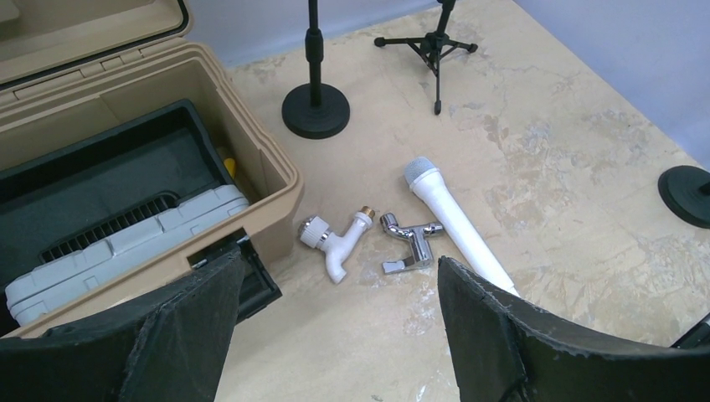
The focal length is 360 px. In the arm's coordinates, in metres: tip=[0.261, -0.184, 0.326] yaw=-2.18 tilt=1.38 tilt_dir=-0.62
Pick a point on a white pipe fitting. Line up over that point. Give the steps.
White pipe fitting: at (316, 234)
Going straight down, the gripper lands at: (333, 361)
Offset right in the picture ~ -0.026 m
Offset up in the picture ~ 0.144 m
Picture right, in the arm's axes = (cos(yaw), sin(yaw)) = (cos(-2.18), sin(-2.18)) = (-0.572, -0.820)
Picture up, in the arm's axes = (-sin(yaw), cos(yaw)) = (0.820, -0.572)
Move = offset right * picture right + offset up * picture up = -0.026 * (-0.572, -0.820) + 0.144 * (0.820, -0.572) = (0.133, -0.061) m
Goal = tip + move = (0.261, -0.184) + (0.133, -0.061) = (0.394, -0.245) m
Distance to move = sqrt(0.133**2 + (-0.061)**2) = 0.146 m
Lined up before moving (within 0.02 m)? 0.146 >= 0.02, so no
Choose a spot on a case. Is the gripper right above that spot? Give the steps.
Case: at (100, 63)
Going straight down, the gripper lands at: (333, 361)
Offset right in the picture ~ -0.250 m
Offset up in the picture ~ 0.257 m
Picture right, in the arm's axes = (cos(yaw), sin(yaw)) = (cos(-2.18), sin(-2.18)) = (-0.572, -0.820)
Picture up, in the arm's axes = (-sin(yaw), cos(yaw)) = (0.820, -0.572)
Move = offset right * picture right + offset up * picture up = -0.250 * (-0.572, -0.820) + 0.257 * (0.820, -0.572) = (0.354, 0.058) m
Goal = tip + move = (0.261, -0.184) + (0.354, 0.058) = (0.615, -0.126) m
Distance to move = sqrt(0.354**2 + 0.058**2) = 0.359 m
Lined up (within 0.02 m)? 0.359 >= 0.02, so no
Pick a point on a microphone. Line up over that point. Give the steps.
Microphone: at (424, 180)
Going straight down, the gripper lands at: (333, 361)
Offset right in the picture ~ 0.117 m
Offset up in the picture ~ 0.226 m
Picture right, in the arm's axes = (cos(yaw), sin(yaw)) = (cos(-2.18), sin(-2.18)) = (-0.572, -0.820)
Picture up, in the arm's axes = (-sin(yaw), cos(yaw)) = (0.820, -0.572)
Move = offset right * picture right + offset up * picture up = 0.117 * (-0.572, -0.820) + 0.226 * (0.820, -0.572) = (0.118, -0.225) m
Goal = tip + move = (0.261, -0.184) + (0.118, -0.225) = (0.379, -0.409) m
Distance to move = sqrt(0.118**2 + (-0.225)**2) = 0.254 m
Lined up before moving (within 0.02 m)? 0.254 >= 0.02, so no
